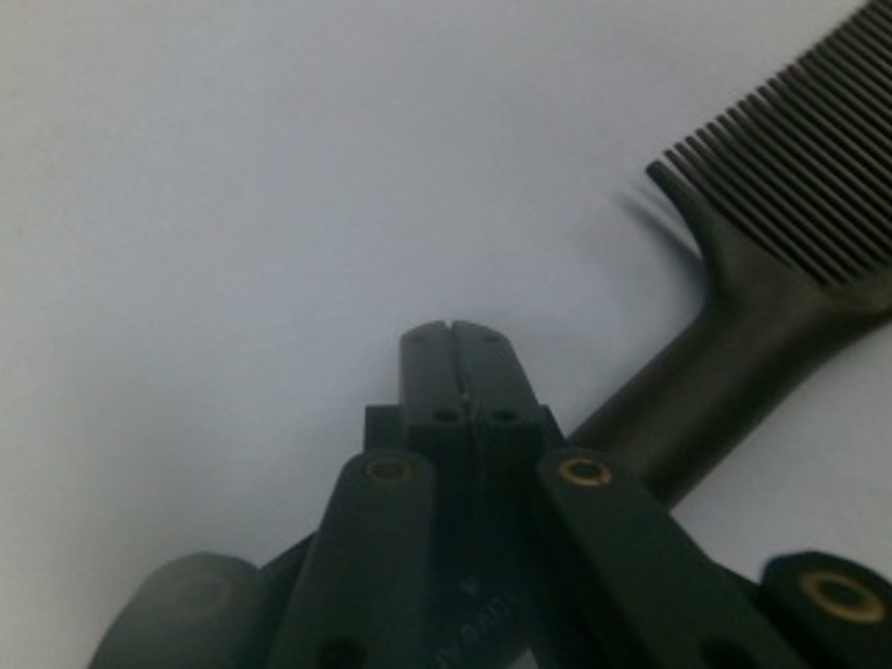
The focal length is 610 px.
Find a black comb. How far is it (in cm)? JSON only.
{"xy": [823, 188], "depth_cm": 11.6}
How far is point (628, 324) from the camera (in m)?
0.114
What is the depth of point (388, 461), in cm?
7.1
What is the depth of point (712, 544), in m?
0.104
